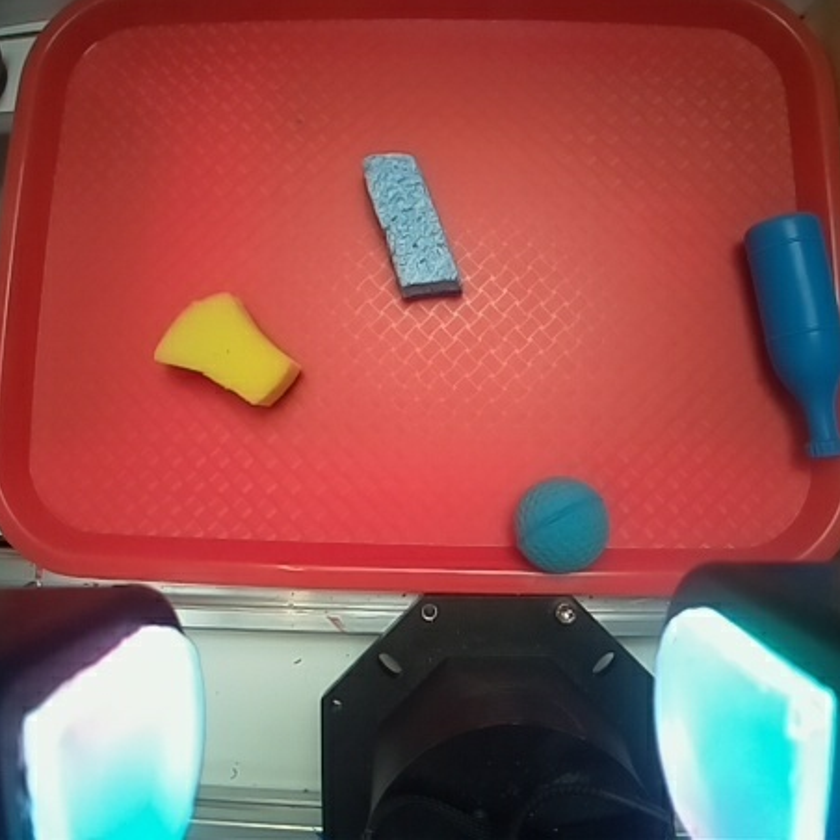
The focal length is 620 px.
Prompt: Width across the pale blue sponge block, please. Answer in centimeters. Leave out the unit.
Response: 2.6

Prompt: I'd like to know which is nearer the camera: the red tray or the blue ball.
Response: blue ball

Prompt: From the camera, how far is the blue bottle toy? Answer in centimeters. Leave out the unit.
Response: 26.0

